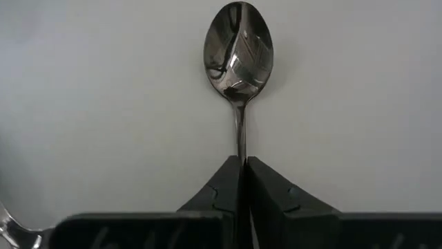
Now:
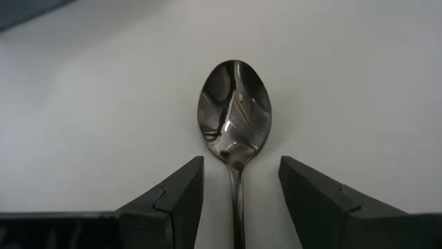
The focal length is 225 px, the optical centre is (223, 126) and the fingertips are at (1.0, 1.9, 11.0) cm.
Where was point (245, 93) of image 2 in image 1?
[250, 30]
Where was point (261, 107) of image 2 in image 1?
[265, 44]
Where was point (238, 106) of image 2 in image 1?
[244, 42]
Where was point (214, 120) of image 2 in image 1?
[221, 53]
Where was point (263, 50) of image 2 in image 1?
out of view
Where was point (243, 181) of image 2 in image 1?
[245, 119]
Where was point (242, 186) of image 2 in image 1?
[244, 122]
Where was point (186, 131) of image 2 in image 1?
[191, 67]
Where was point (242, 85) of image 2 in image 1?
[247, 22]
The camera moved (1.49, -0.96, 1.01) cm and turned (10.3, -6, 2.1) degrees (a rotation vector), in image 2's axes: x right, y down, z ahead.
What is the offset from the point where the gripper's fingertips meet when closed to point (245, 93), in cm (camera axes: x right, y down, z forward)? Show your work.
Match in image 1: (250, 30)
Lens distortion: small
Corrected for the turn = (250, 30) rotated by (-10.3, 6, -2.1) degrees = (269, 72)
Parallax in x = 269 − 245 = 24 px
Pixels from centre = 269 − 223 = 46 px
Depth = (focal length × move right − pixels from centre × move ahead) / parallax = (225 × 1.49 − 46 × 1.01) / 24 = (335.25 − 46.46) / 24 = 288.79 / 24 = 12.0 cm
Right of the camera = (x − centre x) × depth / focal length = (245 − 223) × 12.0 / 225 = 1.2 cm
Down from the camera = (y − centre y) × depth / focal length = (93 − 126) × 12.0 / 225 = -1.8 cm
From the fingertips = (right, down, depth) − fingertips = (1.2, -1.8, 12.0) − (1.0, 1.9, 11.0) = (0.2, -3.7, 1.0) cm
Would the fingertips close on that exact spot? no
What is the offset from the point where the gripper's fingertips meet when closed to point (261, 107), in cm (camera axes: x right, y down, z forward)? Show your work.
Match in image 1: (265, 44)
Lens distortion: small
Corrected for the turn = (265, 44) rotated by (-10.3, 6, -2.1) degrees = (285, 84)
Parallax in x = 285 − 261 = 24 px
Pixels from centre = 285 − 223 = 62 px
Depth = (focal length × move right − pixels from centre × move ahead) / parallax = (225 × 1.49 − 62 × 1.01) / 24 = (335.25 − 62.62) / 24 = 272.63 / 24 = 11.4 cm
Right of the camera = (x − centre x) × depth / focal length = (261 − 223) × 11.4 / 225 = 1.9 cm
Down from the camera = (y − centre y) × depth / focal length = (107 − 126) × 11.4 / 225 = -1.0 cm
From the fingertips = (right, down, depth) − fingertips = (1.9, -1.0, 11.4) − (1.0, 1.9, 11.0) = (0.9, -2.9, 0.4) cm
Would the fingertips close on that exact spot? no
